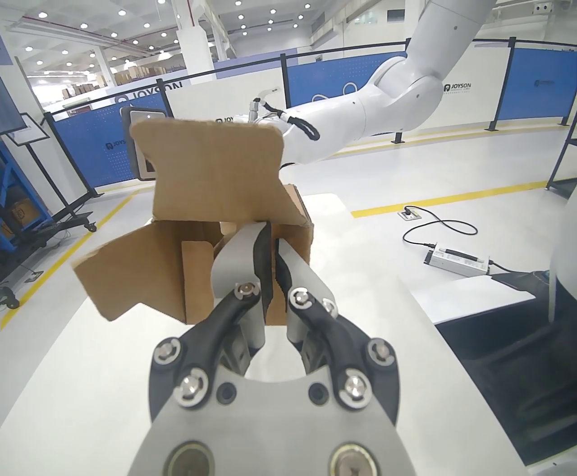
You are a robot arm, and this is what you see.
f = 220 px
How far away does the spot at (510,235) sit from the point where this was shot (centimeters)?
122.7

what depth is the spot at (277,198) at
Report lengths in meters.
0.104

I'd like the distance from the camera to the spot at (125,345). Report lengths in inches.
12.6

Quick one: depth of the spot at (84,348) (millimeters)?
322

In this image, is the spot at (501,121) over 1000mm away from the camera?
Yes.

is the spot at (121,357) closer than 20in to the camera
Yes.

